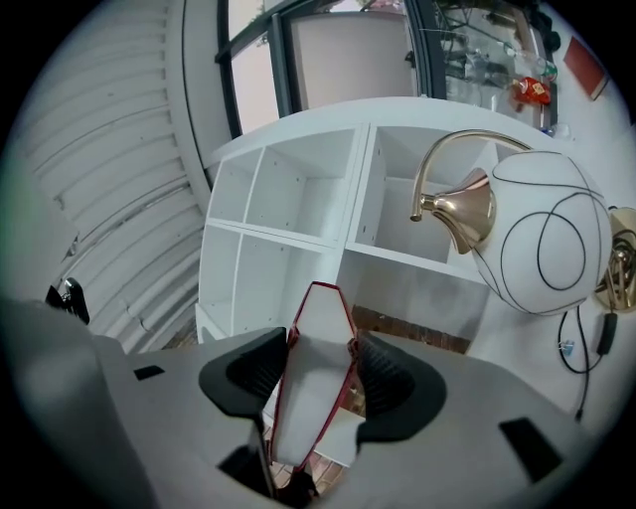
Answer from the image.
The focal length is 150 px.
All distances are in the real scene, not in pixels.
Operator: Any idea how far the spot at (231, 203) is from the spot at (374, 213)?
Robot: Just about 66.4 cm.
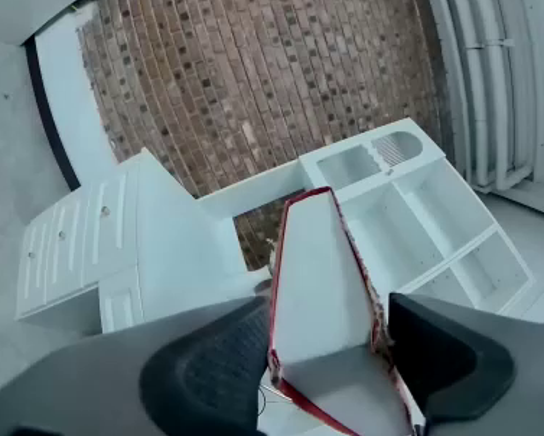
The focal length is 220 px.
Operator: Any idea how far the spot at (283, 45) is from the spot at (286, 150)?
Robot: Just about 60.7 cm.
